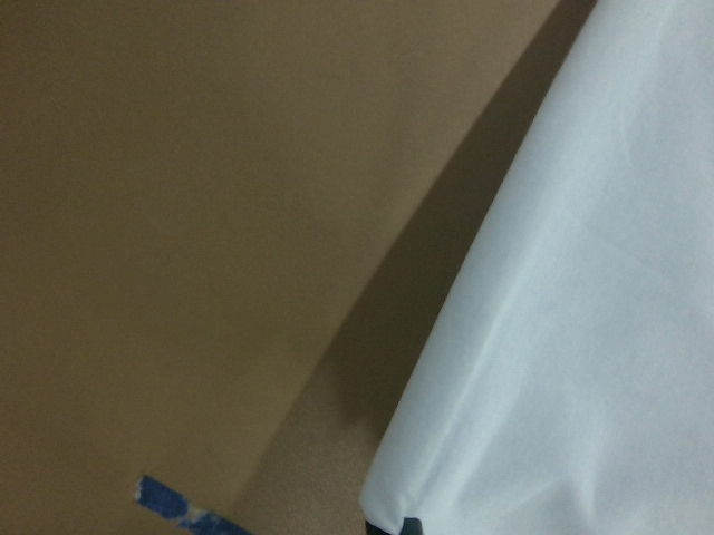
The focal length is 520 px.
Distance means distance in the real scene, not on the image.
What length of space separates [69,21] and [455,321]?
0.519 ft

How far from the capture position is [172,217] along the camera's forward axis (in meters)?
0.171

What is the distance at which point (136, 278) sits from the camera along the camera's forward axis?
17.0cm

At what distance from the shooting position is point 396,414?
173 mm

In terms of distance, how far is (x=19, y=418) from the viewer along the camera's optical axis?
0.552 ft

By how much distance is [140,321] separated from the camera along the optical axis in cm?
17.2

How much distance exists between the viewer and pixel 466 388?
0.179 metres

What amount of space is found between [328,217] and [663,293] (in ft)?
0.424

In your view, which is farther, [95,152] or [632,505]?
[632,505]

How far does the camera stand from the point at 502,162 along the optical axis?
185 mm

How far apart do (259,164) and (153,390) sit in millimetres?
84

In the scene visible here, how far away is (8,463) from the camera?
0.169 metres

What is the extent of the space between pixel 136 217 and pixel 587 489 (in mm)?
188

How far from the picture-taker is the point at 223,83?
0.557 ft

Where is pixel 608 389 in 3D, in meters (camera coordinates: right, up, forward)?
(0.095, -0.045, 0.196)

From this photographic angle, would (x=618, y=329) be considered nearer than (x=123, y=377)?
No

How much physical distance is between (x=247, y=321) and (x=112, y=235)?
52 millimetres

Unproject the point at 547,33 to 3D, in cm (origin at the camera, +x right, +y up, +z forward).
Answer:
(6.7, 8.4, 18.4)

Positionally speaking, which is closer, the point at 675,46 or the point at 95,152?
the point at 95,152

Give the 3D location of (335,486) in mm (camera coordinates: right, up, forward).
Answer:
(-8, -77, 185)
